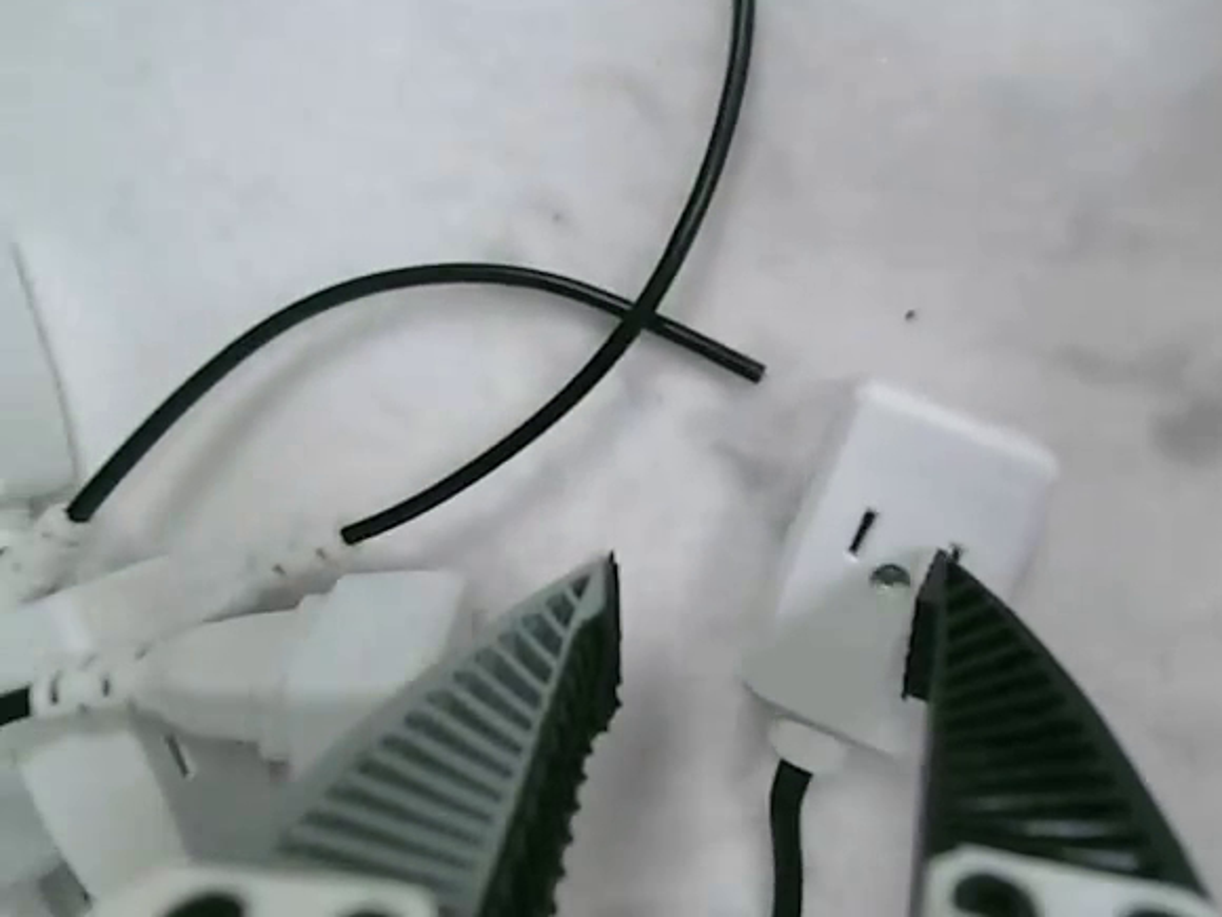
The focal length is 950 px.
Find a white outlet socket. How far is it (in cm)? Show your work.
Pixel: (915, 479)
Endpoints: (828, 731), (968, 417)
Apparent size = sqrt((968 - 828)^2 + (731 - 417)^2) = 344 px
Real size: about 4.8 cm
Distance from the camera = focal length * real size / apparent size = 950 * 4.8 / 344 = 13.3 cm
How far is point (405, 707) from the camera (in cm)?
9.8
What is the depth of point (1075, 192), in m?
0.139
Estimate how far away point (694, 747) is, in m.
0.156
